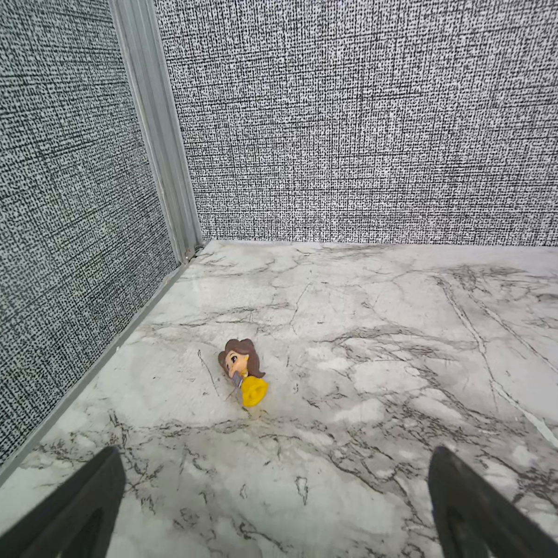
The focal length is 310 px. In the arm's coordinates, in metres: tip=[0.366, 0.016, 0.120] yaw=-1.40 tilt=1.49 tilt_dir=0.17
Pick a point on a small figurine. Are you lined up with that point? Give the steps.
Small figurine: pixel (238, 359)
Spot straight below the gripper: below the image
Error right in the image ~ -0.032 m
Error up in the image ~ 0.138 m
Image right, in the arm's axes = (cos(yaw), sin(yaw)) = (cos(-1.40), sin(-1.40)) = (0.170, -0.985)
Image up, in the arm's axes = (-sin(yaw), cos(yaw)) = (0.985, 0.170)
Move = error right * image right + error up * image up = -0.032 * (0.170, -0.985) + 0.138 * (0.985, 0.170) = (0.130, 0.055) m
Goal = tip + move = (0.366, 0.016) + (0.130, 0.055) = (0.496, 0.071) m
Distance to move = sqrt(0.130**2 + 0.055**2) = 0.141 m
Lined up (within 0.02 m)? 0.141 >= 0.02, so no
